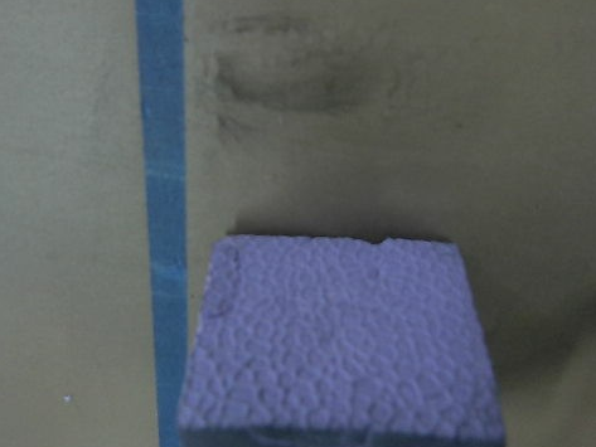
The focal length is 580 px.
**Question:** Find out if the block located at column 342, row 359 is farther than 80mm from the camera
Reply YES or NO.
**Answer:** YES

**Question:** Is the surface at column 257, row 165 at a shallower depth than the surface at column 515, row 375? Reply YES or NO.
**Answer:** YES

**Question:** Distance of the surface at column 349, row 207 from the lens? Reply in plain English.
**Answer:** In camera coordinates, the surface at column 349, row 207 has a depth of 141mm.

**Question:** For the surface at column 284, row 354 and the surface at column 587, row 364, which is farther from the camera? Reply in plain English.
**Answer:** Of the surface at column 284, row 354 and the surface at column 587, row 364, the more remote from the camera is the surface at column 587, row 364.

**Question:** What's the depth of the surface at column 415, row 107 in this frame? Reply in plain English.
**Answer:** In camera coordinates, the surface at column 415, row 107 has a depth of 127mm.

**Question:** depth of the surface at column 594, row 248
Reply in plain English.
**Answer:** The surface at column 594, row 248 sits 142mm from the camera.

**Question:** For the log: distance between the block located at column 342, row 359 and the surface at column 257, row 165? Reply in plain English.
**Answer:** The block located at column 342, row 359 and the surface at column 257, row 165 are 53mm apart.

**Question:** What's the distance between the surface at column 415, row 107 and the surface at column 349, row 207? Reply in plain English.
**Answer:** The distance separating the surface at column 415, row 107 and the surface at column 349, row 207 is roughly 28mm.

